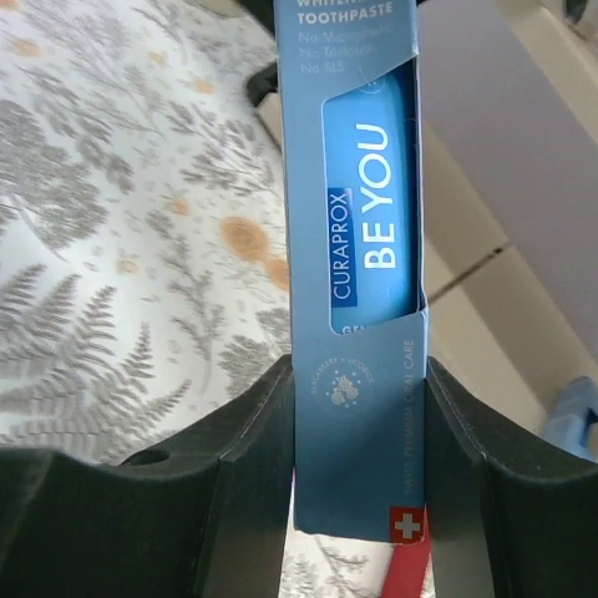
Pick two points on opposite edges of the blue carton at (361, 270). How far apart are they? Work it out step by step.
Real size ≈ 3.5 cm
Endpoints: (291, 273), (421, 268)
Size in the image = √((421 − 291)² + (273 − 268)²) = 130 px
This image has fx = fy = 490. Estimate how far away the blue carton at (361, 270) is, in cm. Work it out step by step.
Distance from the camera = focal length × real size / size in the image = 490 × 3.5 / 130 = 13.2 cm
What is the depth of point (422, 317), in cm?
12.8
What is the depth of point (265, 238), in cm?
38.6
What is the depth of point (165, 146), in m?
0.37
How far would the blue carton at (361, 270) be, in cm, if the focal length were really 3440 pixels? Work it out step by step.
Distance from the camera = focal length × real size / size in the image = 3440 × 3.5 / 130 = 92.6 cm
